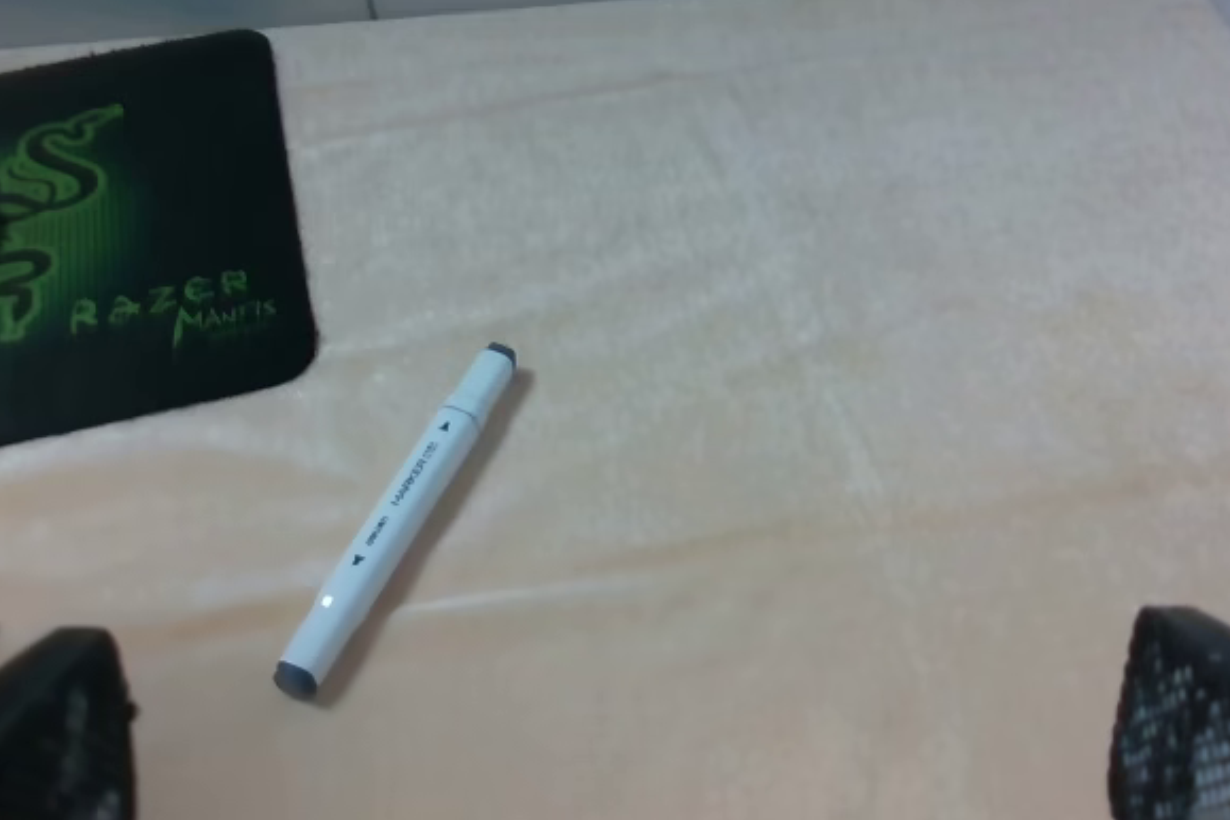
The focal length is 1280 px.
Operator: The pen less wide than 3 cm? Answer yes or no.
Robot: Yes.
